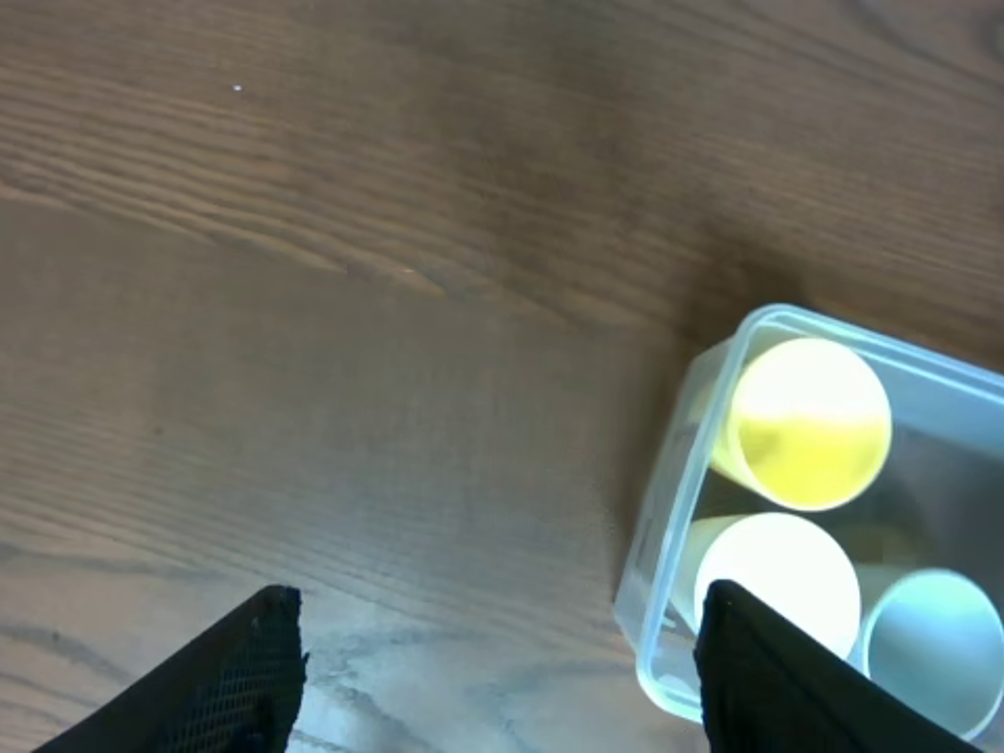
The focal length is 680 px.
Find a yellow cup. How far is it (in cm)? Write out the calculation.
Pixel: (804, 436)
Opposite edges: (781, 505), (838, 346)
Size in pixels = sqrt((838 - 781)^2 + (505 - 346)^2) = 169 px
True size: about 7.8 cm
Distance = focal length * true size / size in pixels = 680 * 7.8 / 169 = 31.4 cm
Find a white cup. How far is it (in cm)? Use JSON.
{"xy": [929, 651], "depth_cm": 33.1}
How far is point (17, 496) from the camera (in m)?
0.37
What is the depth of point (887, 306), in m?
0.41
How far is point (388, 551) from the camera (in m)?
0.38
